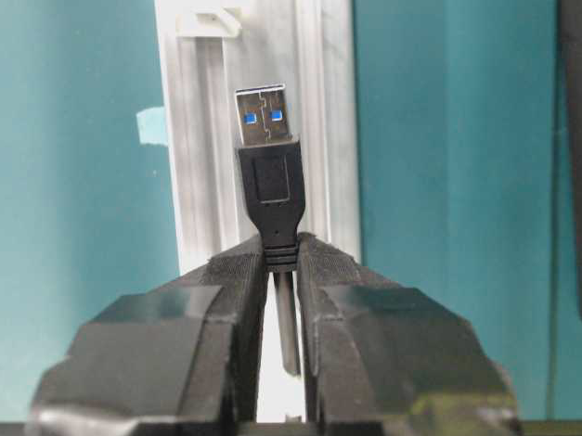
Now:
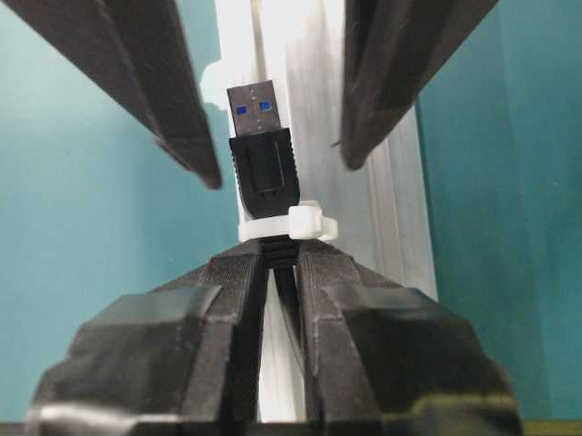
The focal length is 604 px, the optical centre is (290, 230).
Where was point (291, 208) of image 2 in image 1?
moved
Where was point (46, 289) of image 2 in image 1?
out of view
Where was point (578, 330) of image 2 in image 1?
[484, 141]
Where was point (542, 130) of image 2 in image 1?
out of view
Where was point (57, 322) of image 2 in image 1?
out of view
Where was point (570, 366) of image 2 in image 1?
[472, 175]
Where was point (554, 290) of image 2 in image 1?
[467, 100]
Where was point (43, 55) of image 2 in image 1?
out of view
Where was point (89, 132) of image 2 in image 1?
out of view
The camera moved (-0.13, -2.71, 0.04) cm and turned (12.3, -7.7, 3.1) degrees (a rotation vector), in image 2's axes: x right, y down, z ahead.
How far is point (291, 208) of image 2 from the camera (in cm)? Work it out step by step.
Match in image 1: it moved, so can't triangulate
Depth ≈ 15.4 cm
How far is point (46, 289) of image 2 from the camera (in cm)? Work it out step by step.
Match in image 1: out of view, so can't triangulate
Depth ≈ 21.1 cm
